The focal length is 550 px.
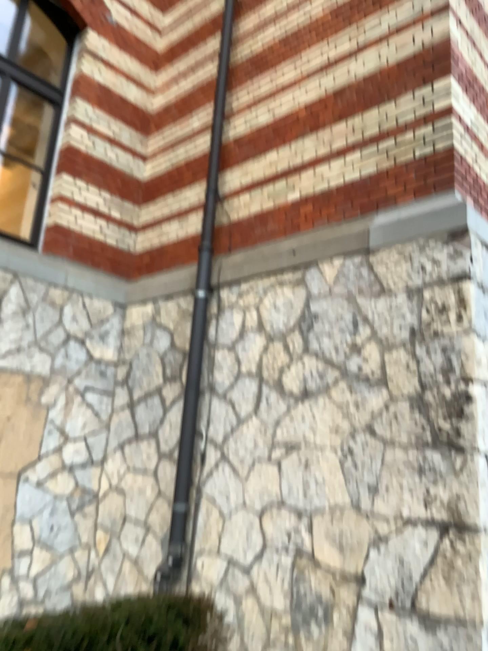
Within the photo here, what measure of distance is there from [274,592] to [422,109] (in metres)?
3.18

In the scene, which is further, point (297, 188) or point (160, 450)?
point (160, 450)

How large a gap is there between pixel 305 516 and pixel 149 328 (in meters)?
2.27

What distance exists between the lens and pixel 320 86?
4.21m

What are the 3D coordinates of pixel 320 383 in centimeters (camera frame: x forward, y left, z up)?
(347, -49, -42)

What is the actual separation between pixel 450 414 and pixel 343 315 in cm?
93

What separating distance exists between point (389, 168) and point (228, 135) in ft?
5.67

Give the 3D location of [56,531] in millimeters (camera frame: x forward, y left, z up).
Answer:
(4402, 1507, -1714)

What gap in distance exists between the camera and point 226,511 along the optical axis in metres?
3.72

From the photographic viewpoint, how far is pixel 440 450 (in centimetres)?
284

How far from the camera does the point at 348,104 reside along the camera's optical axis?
13.0ft

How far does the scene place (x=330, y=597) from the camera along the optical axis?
3.05 m

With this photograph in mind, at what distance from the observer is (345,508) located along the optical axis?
3123 millimetres

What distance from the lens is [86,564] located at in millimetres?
4324

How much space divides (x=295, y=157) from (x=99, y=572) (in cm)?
352

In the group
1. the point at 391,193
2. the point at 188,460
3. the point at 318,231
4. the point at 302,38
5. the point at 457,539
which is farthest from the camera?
the point at 302,38

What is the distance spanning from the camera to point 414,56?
3689 mm

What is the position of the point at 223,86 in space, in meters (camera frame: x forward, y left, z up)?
(4.83, 0.17, 2.05)

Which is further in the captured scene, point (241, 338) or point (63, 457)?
point (63, 457)

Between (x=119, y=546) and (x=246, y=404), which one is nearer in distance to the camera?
(x=246, y=404)

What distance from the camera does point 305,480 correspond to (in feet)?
11.1

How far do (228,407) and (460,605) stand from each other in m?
1.92

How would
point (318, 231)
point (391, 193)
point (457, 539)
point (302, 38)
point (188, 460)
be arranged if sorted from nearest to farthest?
point (457, 539)
point (391, 193)
point (318, 231)
point (188, 460)
point (302, 38)
